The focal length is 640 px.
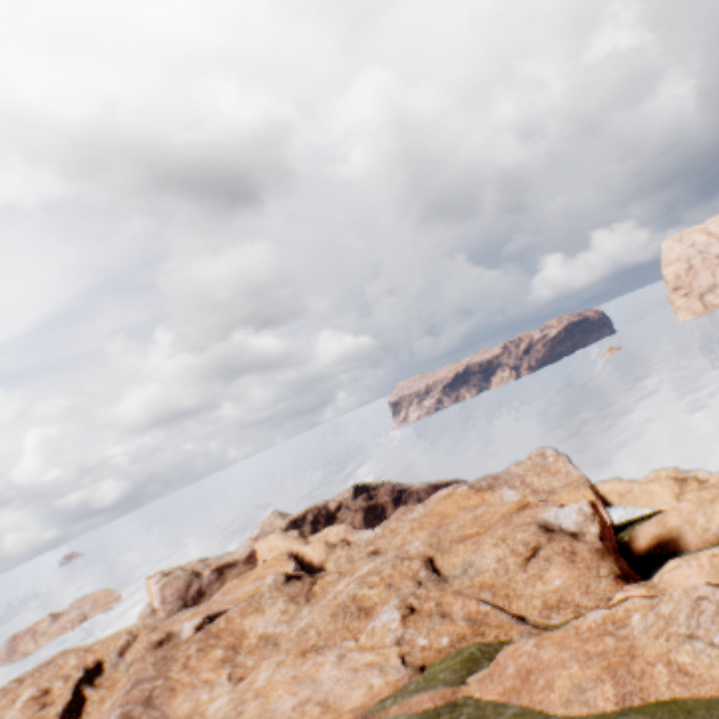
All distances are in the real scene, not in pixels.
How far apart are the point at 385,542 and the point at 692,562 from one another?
124 ft

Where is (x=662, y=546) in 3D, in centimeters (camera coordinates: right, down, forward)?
(2294, 1411, 4685)

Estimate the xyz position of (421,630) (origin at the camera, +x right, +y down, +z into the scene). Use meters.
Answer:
(4.00, 16.26, 39.36)

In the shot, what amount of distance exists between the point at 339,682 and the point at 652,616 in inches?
792

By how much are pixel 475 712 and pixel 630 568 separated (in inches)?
812

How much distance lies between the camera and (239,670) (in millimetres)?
49423

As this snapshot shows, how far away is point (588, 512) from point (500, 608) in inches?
365

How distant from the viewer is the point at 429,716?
89.3 ft

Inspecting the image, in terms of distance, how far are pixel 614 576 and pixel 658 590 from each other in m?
9.94

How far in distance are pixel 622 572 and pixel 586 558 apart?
2.25m

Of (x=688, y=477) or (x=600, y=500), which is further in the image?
(x=600, y=500)

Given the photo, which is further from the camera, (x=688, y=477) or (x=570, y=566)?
(x=688, y=477)

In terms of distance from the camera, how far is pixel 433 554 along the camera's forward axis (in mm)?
49008

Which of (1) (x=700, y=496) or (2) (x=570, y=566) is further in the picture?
(1) (x=700, y=496)

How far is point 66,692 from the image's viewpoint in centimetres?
6432

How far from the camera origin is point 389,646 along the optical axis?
3927 cm

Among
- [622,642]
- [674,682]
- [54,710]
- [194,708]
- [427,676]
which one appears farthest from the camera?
[54,710]

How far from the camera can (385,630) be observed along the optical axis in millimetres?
40288

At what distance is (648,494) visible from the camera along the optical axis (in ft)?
210

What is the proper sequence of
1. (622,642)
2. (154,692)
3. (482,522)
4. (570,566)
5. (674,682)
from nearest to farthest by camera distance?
(674,682)
(622,642)
(570,566)
(154,692)
(482,522)

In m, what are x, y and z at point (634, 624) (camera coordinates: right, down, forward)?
(10.80, 10.30, 24.56)

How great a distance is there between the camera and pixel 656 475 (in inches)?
2646

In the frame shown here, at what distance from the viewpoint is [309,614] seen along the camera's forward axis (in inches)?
2139
